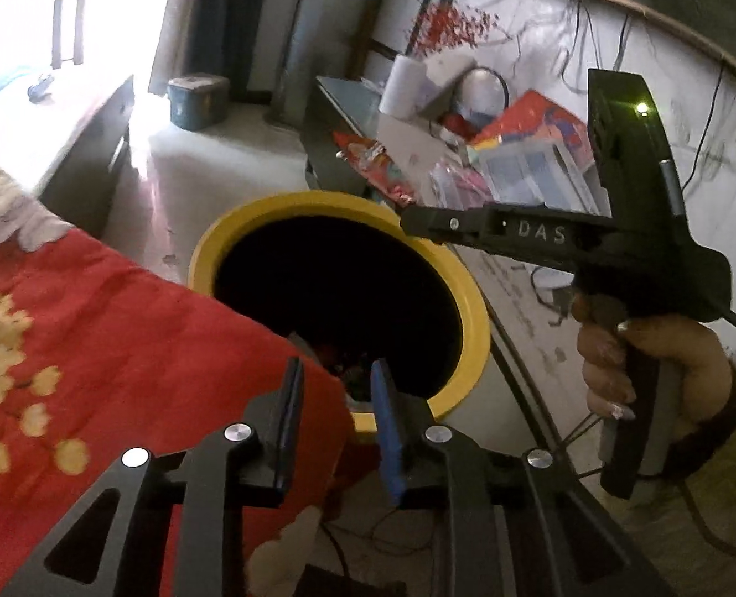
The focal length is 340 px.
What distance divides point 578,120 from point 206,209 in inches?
45.84

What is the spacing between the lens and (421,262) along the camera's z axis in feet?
1.237

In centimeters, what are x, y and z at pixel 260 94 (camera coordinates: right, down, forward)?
(-62.1, -121.8, 169.0)

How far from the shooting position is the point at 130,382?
0.390 ft

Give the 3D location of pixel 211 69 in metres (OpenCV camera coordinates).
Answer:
(-0.829, -1.250, 1.403)

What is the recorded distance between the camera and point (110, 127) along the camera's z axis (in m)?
0.765

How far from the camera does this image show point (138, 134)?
4.125 ft

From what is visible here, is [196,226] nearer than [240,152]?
Yes

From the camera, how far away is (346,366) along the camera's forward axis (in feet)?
1.512

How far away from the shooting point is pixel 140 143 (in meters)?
1.215

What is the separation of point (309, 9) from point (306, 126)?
730mm

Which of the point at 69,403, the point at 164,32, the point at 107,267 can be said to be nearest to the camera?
the point at 69,403

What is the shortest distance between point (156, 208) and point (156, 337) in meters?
1.114

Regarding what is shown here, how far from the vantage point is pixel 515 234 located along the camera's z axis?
127 millimetres

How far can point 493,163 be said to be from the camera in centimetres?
64.5

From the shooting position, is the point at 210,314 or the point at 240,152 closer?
the point at 210,314

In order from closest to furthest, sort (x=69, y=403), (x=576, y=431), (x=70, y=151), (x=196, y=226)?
(x=69, y=403)
(x=576, y=431)
(x=70, y=151)
(x=196, y=226)

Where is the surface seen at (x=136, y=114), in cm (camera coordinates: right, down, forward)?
(-126.5, -102.2, 136.1)

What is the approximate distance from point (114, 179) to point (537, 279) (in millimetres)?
1359

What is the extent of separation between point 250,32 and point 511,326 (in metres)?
1.933

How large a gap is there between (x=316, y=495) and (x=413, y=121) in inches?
40.96

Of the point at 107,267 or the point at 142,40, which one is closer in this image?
the point at 107,267

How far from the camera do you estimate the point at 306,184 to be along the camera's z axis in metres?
1.306
